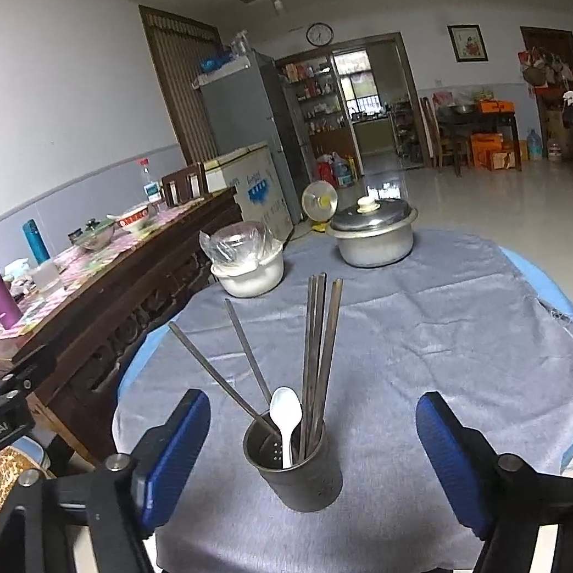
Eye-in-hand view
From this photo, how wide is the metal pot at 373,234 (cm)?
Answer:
19.6 centimetres
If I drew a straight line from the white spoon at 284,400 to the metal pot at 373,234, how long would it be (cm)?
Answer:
47.6 centimetres
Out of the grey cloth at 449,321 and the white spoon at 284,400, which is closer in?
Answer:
the white spoon
